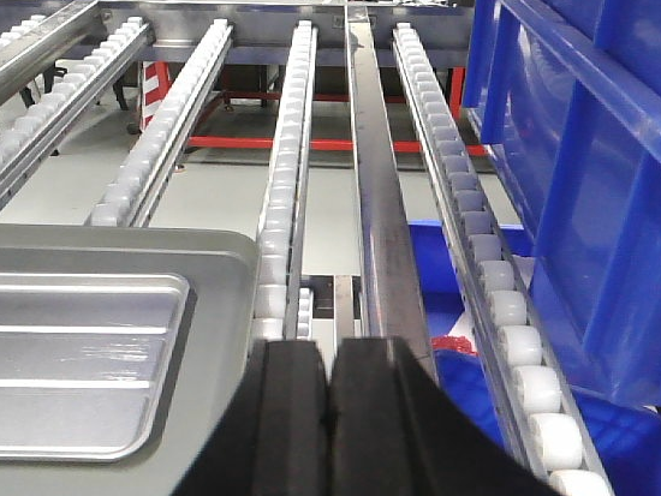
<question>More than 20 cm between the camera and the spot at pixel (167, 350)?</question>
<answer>yes</answer>
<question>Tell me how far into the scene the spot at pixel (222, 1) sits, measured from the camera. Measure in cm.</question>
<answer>approx. 100 cm</answer>
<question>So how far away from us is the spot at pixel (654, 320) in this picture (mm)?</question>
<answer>approx. 298 mm</answer>
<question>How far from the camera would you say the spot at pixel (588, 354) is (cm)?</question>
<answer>approx. 35 cm</answer>
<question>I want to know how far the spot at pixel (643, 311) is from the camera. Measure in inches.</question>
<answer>approx. 12 in</answer>
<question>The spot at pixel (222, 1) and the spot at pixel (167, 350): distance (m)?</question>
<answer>approx. 0.82 m</answer>
